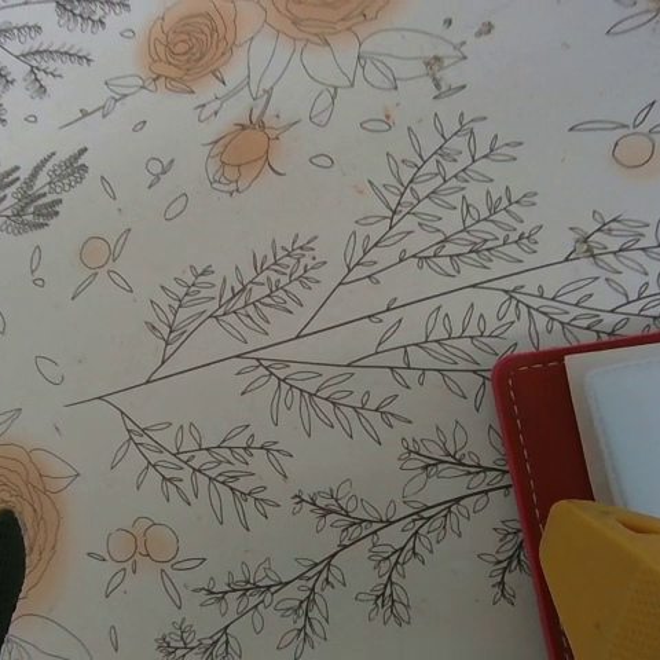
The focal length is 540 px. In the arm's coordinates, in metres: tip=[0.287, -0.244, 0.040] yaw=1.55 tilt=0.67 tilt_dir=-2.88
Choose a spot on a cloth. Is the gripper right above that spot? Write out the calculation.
Cloth: pixel (248, 275)
Going straight down, the gripper lands at: (310, 508)
Error right in the image: about -0.014 m
Error up in the image: about 0.057 m
Image right, in the arm's axes = (cos(yaw), sin(yaw)) = (cos(1.55), sin(1.55)) = (0.021, 1.000)
Image up, in the arm's axes = (-sin(yaw), cos(yaw)) = (-1.000, 0.021)
Move = error right * image right + error up * image up = -0.014 * (0.021, 1.000) + 0.057 * (-1.000, 0.021) = (-0.057, -0.013) m
Target = tip + move = (0.287, -0.244) + (-0.057, -0.013) = (0.230, -0.257) m
Length of the move = sqrt((-0.057)^2 + (-0.013)^2) = 0.058 m
Lined up (within 0.02 m)? 0.058 >= 0.02, so no
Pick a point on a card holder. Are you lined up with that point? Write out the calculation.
Card holder: pixel (527, 440)
Going straight down, the gripper lands at: (310, 508)
Error right in the image: about 0.046 m
Error up in the image: about 0.015 m
Image right, in the arm's axes = (cos(yaw), sin(yaw)) = (cos(1.55), sin(1.55)) = (0.021, 1.000)
Image up, in the arm's axes = (-sin(yaw), cos(yaw)) = (-1.000, 0.021)
Move = error right * image right + error up * image up = 0.046 * (0.021, 1.000) + 0.015 * (-1.000, 0.021) = (-0.014, 0.046) m
Target = tip + move = (0.287, -0.244) + (-0.014, 0.046) = (0.273, -0.198) m
Length of the move = sqrt((-0.014)^2 + 0.046^2) = 0.048 m
Lined up (within 0.02 m)? 0.048 >= 0.02, so no
